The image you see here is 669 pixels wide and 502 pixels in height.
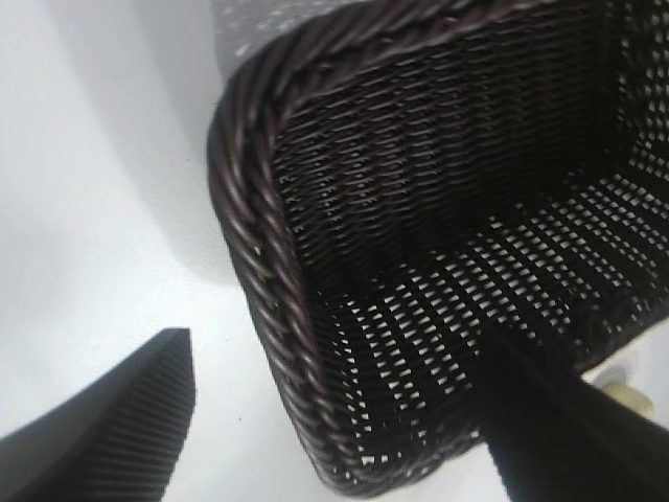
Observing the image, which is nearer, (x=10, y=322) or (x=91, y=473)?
(x=91, y=473)

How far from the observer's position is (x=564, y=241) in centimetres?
31.4

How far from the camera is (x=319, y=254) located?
0.28 metres

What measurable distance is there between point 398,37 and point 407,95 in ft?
0.33

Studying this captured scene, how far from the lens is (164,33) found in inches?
8.25

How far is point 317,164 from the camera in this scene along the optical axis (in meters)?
0.25

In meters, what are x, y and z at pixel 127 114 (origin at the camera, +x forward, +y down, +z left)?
(0.217, -0.049, 0.085)

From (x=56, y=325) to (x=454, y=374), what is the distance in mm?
184

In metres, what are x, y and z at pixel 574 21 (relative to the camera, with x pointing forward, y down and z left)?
(0.282, -0.112, -0.121)

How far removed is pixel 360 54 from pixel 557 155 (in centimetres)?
20.9

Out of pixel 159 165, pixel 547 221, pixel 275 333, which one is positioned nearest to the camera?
pixel 275 333

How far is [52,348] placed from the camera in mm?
245

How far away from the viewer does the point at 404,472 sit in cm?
22.9

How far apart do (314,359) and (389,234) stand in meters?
0.12

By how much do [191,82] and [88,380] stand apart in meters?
0.15

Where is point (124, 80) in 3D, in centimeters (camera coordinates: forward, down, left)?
(21.1, -6.1, 8.4)

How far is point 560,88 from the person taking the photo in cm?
29.9

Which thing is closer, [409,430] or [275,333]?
[275,333]

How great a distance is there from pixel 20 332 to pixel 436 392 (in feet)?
0.61

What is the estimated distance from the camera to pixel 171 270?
0.831 ft

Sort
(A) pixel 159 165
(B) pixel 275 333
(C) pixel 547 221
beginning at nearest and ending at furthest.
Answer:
1. (B) pixel 275 333
2. (A) pixel 159 165
3. (C) pixel 547 221

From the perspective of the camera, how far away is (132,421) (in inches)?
3.38

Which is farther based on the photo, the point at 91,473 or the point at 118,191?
the point at 118,191
